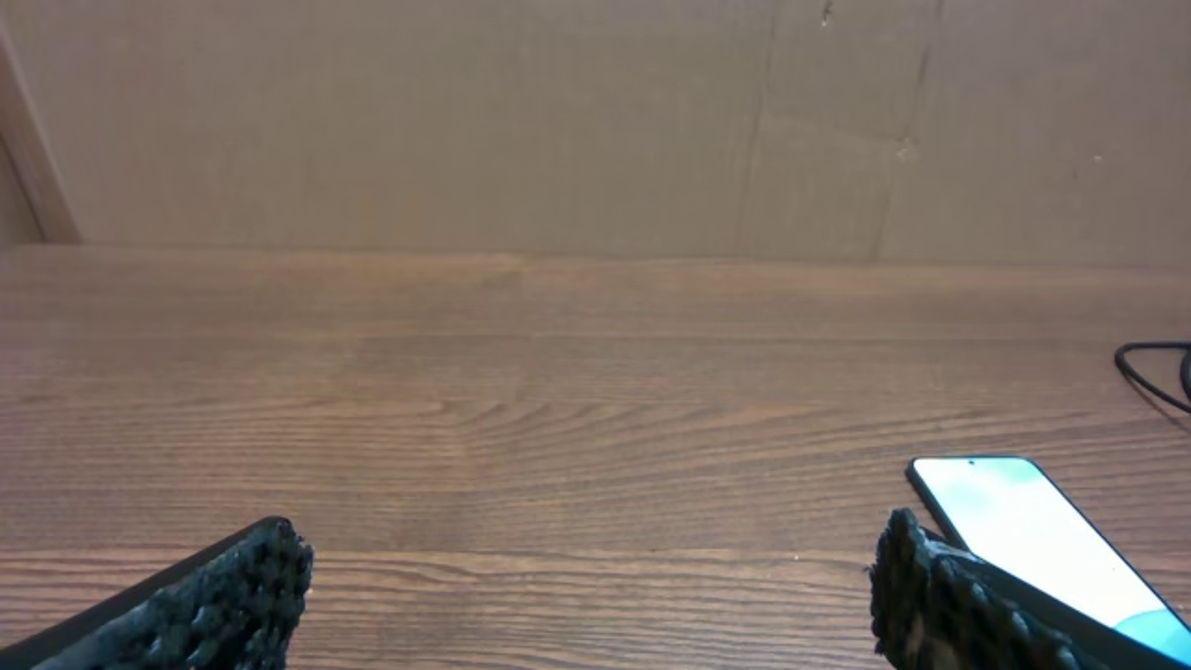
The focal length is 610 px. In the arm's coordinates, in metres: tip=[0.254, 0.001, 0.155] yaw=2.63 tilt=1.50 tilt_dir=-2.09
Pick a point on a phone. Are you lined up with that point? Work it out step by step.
Phone: pixel (998, 505)
Going straight down, the gripper lands: below the picture
Error right in the picture ≈ 0.229 m
Error up in the picture ≈ 0.172 m
Picture right, in the arm's axes = (cos(yaw), sin(yaw)) = (cos(2.63), sin(2.63)) = (-0.872, 0.490)
Picture up, in the arm's axes = (-sin(yaw), cos(yaw)) = (-0.490, -0.872)
Move = error right × picture right + error up × picture up = 0.229 × (-0.872, 0.490) + 0.172 × (-0.490, -0.872) = (-0.284, -0.038) m
Goal = tip + move = (0.254, 0.001) + (-0.284, -0.038) = (-0.030, -0.037) m
Length of the move = √((-0.284)² + (-0.038)²) = 0.287 m
Lined up (within 0.02 m)? 0.287 ≥ 0.02, so no
